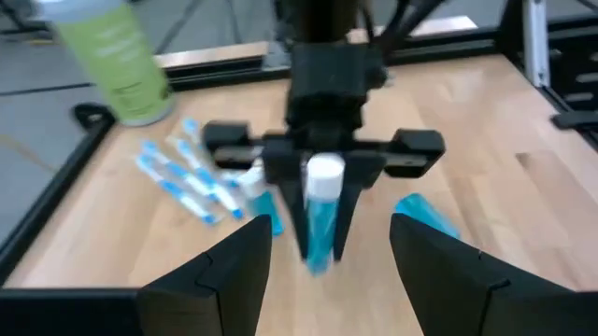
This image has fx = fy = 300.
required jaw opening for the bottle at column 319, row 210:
1.9 cm
